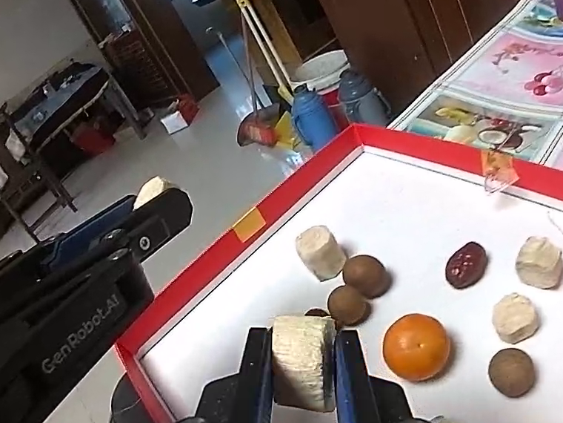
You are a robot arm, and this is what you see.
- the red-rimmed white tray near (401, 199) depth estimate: 32.1 cm
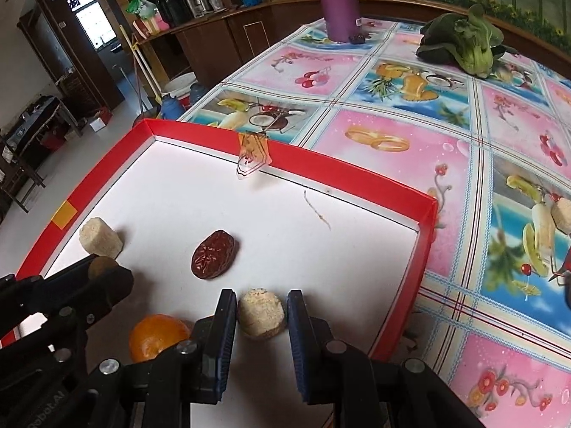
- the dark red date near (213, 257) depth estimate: 13.7 cm
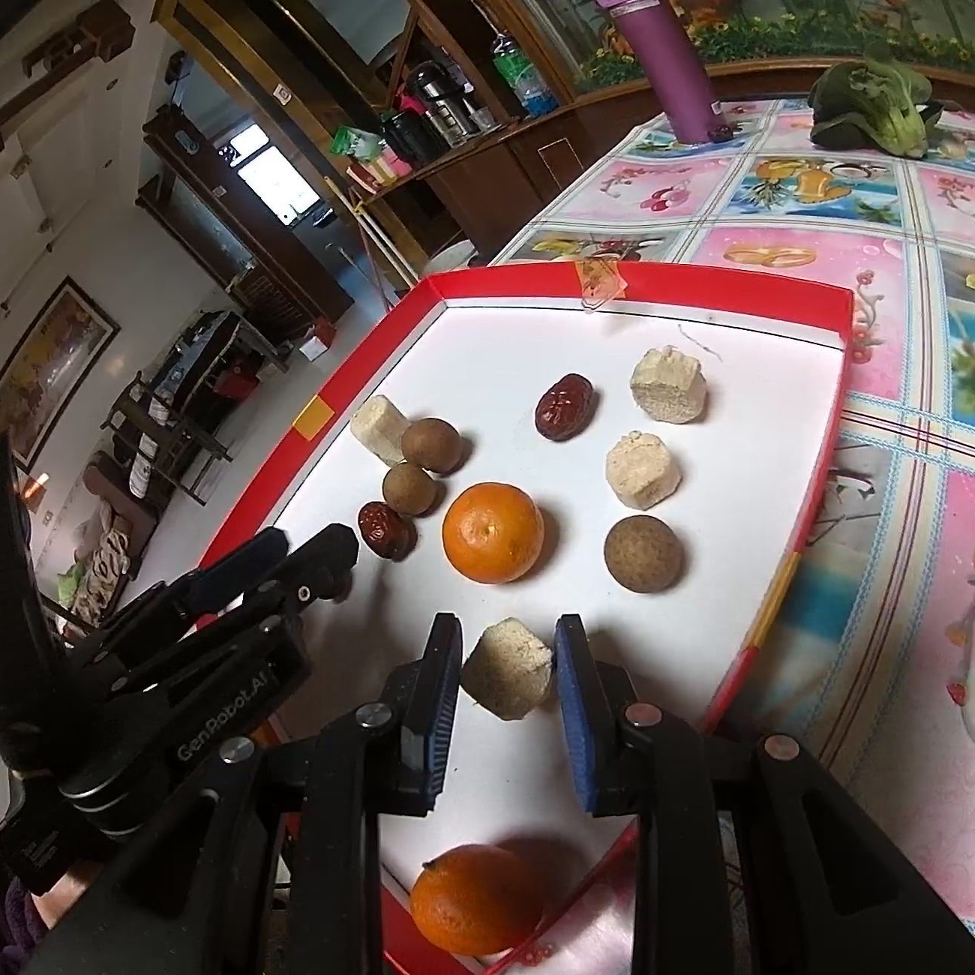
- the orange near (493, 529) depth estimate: 13.8 cm
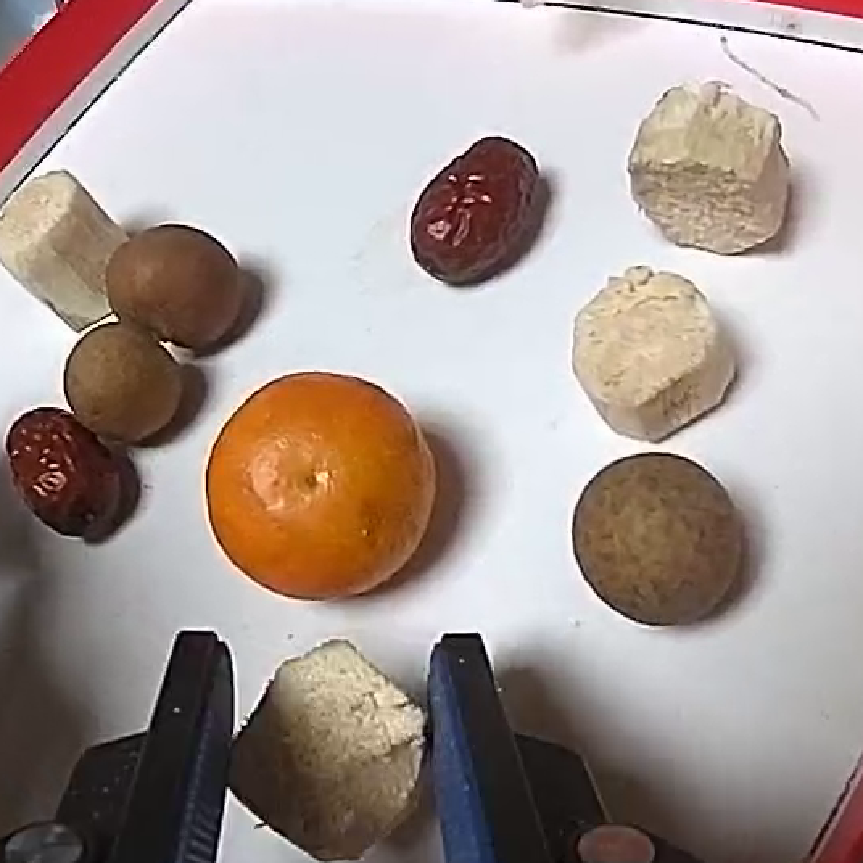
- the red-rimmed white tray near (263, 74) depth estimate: 24.7 cm
